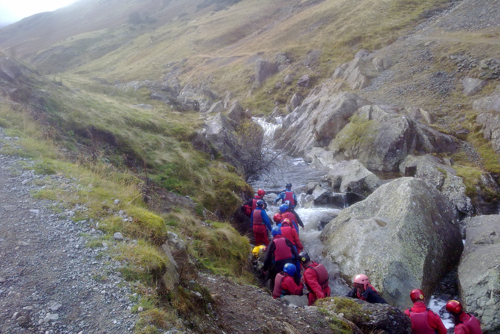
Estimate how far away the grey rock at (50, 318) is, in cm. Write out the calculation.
Edges: (43, 319), (58, 316)
Real span ≈ 17.0 cm
Span in pixels = √((58 − 43)² + (319 − 316)²) = 15 px
Focal length ≈ 280 px
Depth = focal length × real span ÷ span in pixels = 280 × 17.0 ÷ 15 = 317.3 cm
